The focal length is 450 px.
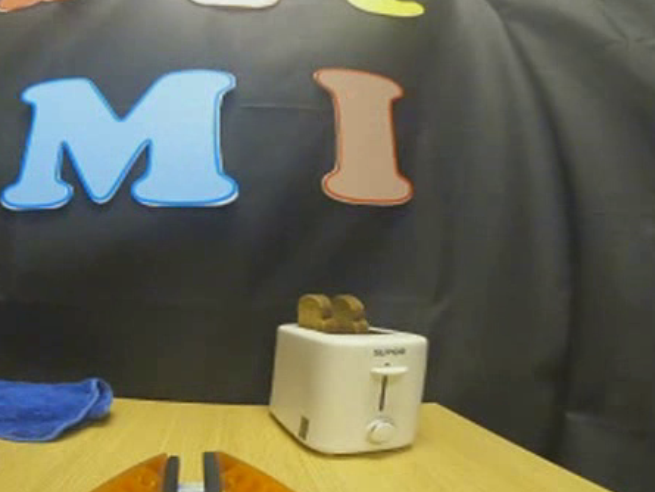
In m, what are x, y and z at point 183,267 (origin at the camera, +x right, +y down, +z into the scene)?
(-0.213, 0.035, 0.636)

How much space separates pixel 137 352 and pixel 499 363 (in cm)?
67.5

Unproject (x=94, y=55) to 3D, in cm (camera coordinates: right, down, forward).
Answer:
(-36.6, -41.0, 64.9)

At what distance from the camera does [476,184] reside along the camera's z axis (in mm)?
835

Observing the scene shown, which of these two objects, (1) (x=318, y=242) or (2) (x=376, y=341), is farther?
(1) (x=318, y=242)

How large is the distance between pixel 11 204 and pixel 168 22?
1.599 ft

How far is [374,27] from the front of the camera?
0.848 meters

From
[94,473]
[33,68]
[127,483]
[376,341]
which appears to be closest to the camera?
[127,483]

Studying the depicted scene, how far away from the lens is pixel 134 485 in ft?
0.327

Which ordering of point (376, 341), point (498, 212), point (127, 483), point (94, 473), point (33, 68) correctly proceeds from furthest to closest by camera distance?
point (498, 212) → point (33, 68) → point (376, 341) → point (94, 473) → point (127, 483)

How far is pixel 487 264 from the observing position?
2.674ft

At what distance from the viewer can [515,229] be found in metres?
0.851

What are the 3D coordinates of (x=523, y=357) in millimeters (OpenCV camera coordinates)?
(434, 223, 819)

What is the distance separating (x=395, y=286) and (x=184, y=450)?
1.492 ft

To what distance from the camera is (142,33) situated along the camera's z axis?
68.5 cm

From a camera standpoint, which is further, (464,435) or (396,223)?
(396,223)

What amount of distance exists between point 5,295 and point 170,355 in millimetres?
283

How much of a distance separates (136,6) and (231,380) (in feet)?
2.652

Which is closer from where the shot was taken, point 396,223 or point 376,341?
point 376,341

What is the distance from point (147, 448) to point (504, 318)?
27.29 inches

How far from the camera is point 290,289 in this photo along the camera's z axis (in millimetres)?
683

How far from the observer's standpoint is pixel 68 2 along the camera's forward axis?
65.8 centimetres

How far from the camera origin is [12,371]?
1.735 ft
